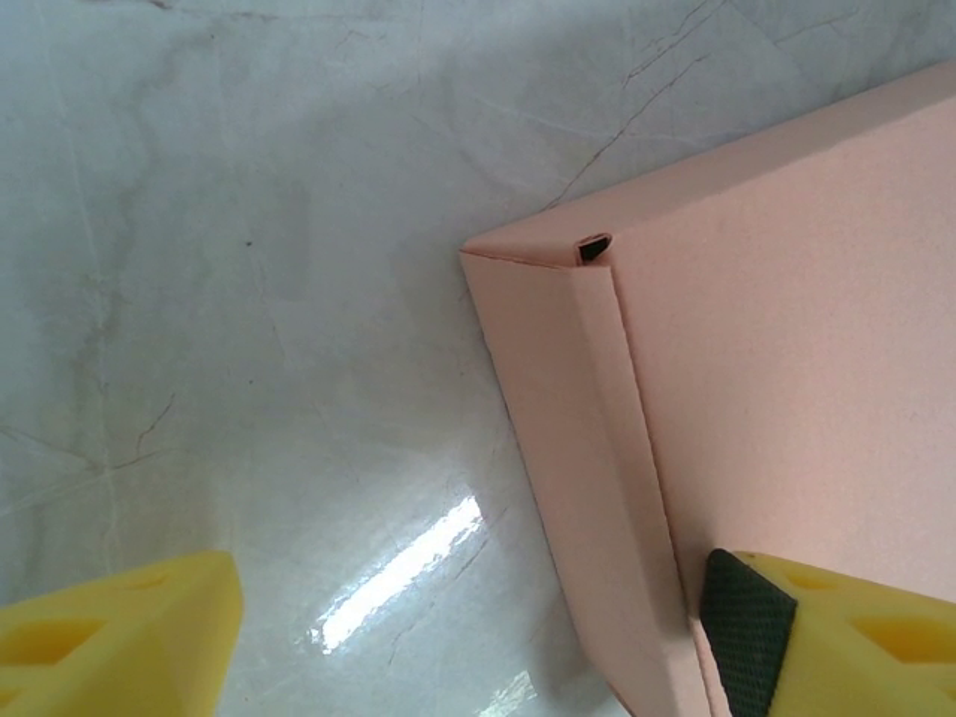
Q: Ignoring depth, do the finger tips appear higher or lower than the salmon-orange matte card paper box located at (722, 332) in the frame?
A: lower
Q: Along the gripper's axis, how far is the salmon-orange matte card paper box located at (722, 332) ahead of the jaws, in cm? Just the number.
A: 0.9
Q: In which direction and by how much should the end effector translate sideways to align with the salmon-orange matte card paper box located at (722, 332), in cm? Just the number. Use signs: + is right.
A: 3.5
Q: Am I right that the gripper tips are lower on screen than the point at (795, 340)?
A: yes
